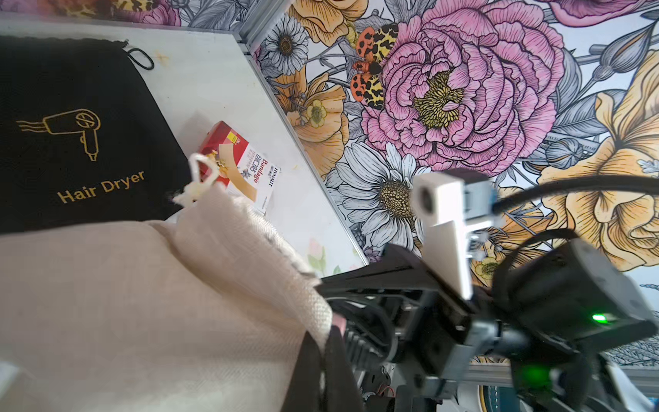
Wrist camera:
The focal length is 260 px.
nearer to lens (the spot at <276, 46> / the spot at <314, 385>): spot at <314, 385>
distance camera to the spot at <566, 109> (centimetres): 44.6
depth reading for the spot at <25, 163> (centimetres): 27.2
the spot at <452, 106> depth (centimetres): 52.4
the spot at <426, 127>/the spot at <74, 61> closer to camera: spot at <74, 61>
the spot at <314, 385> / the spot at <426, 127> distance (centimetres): 57.5
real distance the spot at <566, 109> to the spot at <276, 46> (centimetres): 62.1
